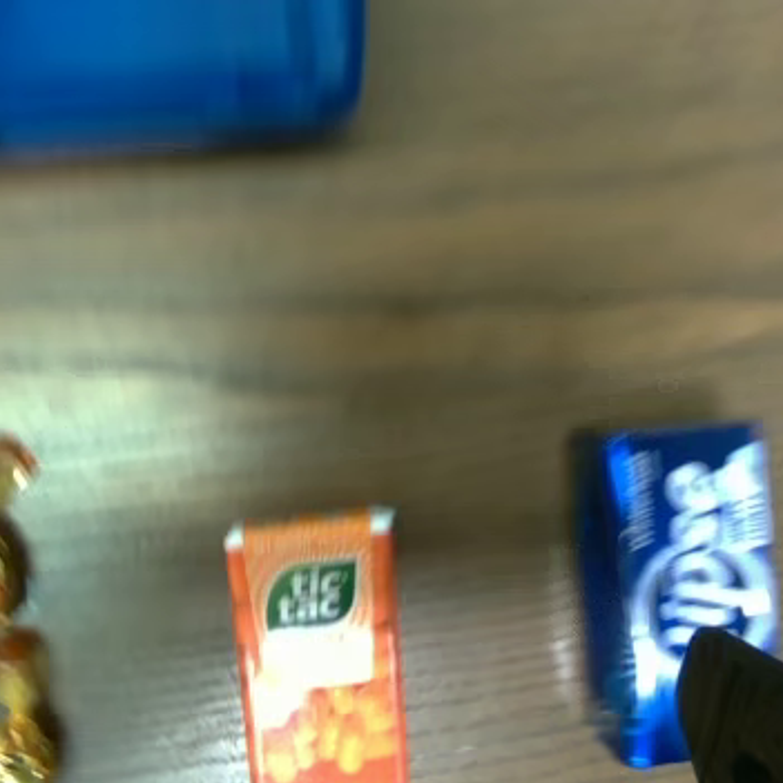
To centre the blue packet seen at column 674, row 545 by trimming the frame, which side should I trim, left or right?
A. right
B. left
B. left
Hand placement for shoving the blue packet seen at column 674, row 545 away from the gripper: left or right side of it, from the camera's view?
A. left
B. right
A. left
